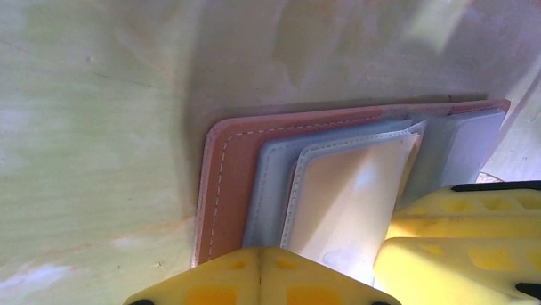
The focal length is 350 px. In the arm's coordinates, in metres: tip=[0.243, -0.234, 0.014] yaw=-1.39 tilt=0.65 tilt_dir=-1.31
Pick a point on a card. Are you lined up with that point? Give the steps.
Card: at (345, 196)
Spot straight below the gripper: (260, 243)
Error right in the image ≈ 0.027 m
Error up in the image ≈ 0.006 m
Image right, in the arm's axes = (cos(yaw), sin(yaw)) = (cos(-1.39), sin(-1.39)) = (0.180, -0.984)
Image up, in the arm's axes = (-sin(yaw), cos(yaw)) = (0.984, 0.180)
Move = error right × image right + error up × image up = 0.027 × (0.180, -0.984) + 0.006 × (0.984, 0.180) = (0.011, -0.025) m
New position = tip + move = (0.243, -0.234) + (0.011, -0.025) = (0.254, -0.259) m
Distance to move = √(0.011² + (-0.025)²) = 0.027 m
Lined up (within 0.02 m)? 0.027 ≥ 0.02, so no
